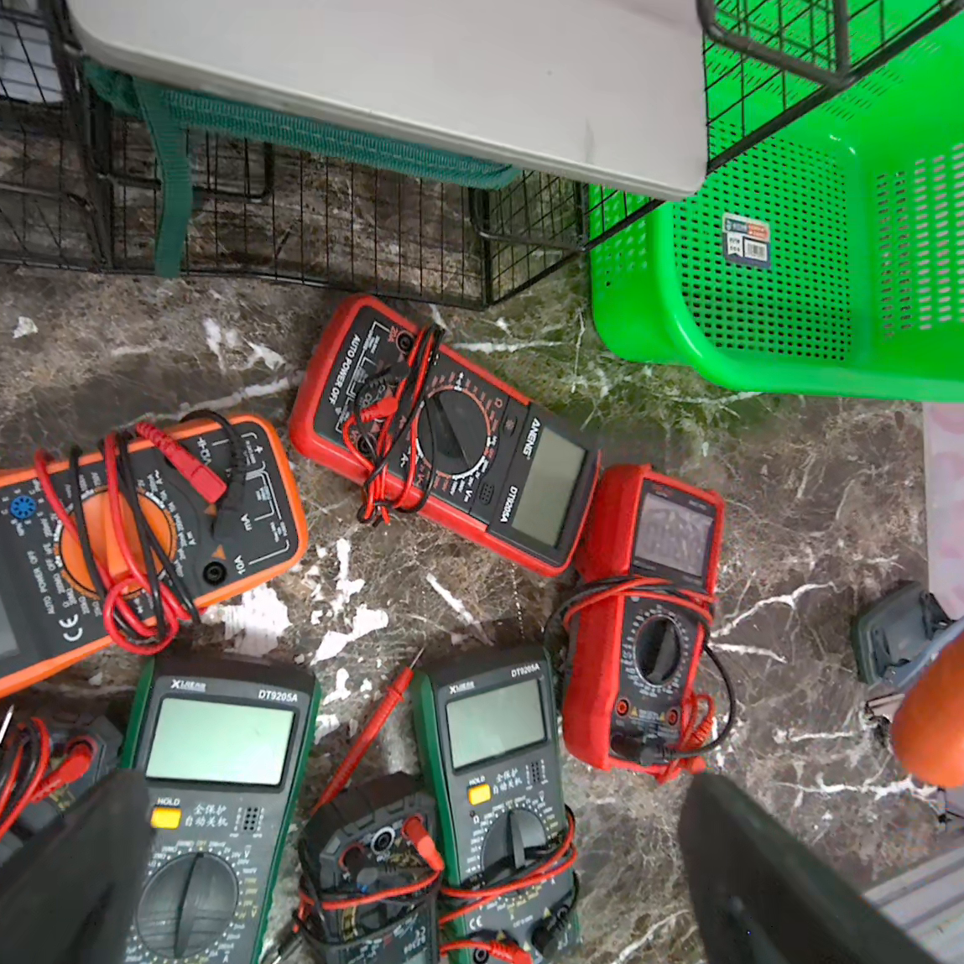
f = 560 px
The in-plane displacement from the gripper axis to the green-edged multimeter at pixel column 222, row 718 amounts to 0.091 m to the left and 0.127 m down.
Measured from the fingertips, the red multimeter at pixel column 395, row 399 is 0.209 m away.
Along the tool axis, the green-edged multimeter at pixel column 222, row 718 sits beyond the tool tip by 0.131 m.
